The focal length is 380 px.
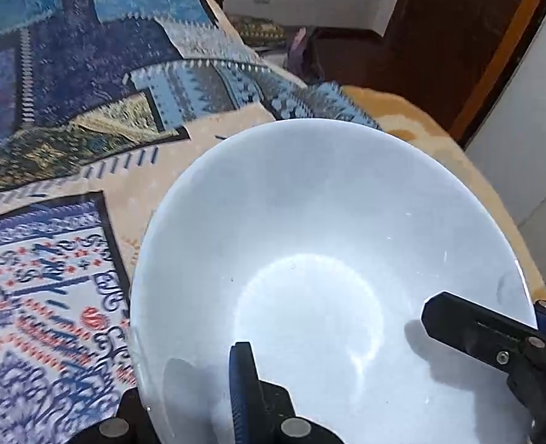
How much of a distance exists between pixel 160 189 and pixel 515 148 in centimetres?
122.6

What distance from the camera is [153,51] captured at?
0.427m

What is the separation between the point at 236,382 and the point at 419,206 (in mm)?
106

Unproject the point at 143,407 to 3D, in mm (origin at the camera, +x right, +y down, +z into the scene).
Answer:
(-27, 40, 72)

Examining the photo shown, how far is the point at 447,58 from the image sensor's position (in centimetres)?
171.4

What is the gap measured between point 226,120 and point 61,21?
385 mm

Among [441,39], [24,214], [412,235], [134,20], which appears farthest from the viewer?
[441,39]

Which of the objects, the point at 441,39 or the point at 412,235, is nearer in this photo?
the point at 412,235

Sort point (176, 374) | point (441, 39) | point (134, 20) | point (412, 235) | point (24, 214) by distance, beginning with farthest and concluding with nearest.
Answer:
point (441, 39), point (134, 20), point (24, 214), point (412, 235), point (176, 374)

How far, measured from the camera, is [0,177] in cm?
26.4

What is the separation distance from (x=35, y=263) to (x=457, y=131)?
4.421 ft

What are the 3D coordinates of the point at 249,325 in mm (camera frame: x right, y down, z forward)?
(-8, 38, 134)

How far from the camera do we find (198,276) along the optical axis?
0.389 feet

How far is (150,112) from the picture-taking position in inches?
15.24

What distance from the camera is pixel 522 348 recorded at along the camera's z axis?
104 millimetres

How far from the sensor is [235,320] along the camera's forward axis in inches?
5.20

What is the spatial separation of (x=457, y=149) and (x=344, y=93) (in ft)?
0.434

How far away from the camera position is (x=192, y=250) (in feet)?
0.371

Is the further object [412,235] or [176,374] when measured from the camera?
[412,235]

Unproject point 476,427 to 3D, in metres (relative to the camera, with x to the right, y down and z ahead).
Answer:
(0.084, 0.076, 0.117)

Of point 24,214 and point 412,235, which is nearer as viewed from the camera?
point 412,235

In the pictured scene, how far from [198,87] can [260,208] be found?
0.315 metres

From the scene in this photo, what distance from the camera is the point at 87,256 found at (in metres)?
0.217
